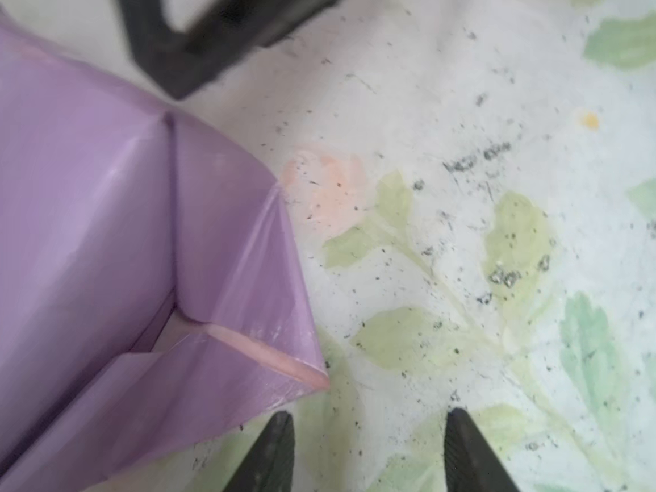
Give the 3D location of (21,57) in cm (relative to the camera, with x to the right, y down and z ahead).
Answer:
(-10.5, -6.2, 14.3)

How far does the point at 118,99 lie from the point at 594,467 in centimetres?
20.2

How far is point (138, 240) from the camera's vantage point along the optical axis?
136 millimetres

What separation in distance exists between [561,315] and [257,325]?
131 millimetres

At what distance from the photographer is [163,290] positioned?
0.17m

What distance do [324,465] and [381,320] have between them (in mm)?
58

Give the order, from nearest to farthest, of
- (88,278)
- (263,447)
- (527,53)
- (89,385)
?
(263,447) < (88,278) < (89,385) < (527,53)

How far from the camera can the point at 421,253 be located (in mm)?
169

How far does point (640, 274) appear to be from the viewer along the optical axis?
14.3cm

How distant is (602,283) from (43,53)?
8.83 inches

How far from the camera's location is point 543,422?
0.14 metres

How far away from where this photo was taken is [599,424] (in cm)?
13.8

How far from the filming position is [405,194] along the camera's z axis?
0.18 metres

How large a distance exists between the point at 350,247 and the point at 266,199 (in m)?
0.05

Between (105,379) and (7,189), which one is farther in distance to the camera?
(105,379)

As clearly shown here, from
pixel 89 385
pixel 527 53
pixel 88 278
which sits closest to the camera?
pixel 88 278

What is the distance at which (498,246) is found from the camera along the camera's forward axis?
160 millimetres

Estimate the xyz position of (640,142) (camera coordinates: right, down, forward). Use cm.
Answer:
(13.9, -4.3, 15.2)

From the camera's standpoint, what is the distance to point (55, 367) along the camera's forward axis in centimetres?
12.8

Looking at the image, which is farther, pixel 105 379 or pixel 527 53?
pixel 527 53

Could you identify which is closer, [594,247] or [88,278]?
[88,278]

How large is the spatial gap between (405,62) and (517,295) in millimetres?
121

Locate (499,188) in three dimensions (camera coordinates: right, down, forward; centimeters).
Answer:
(7.8, -2.5, 16.5)
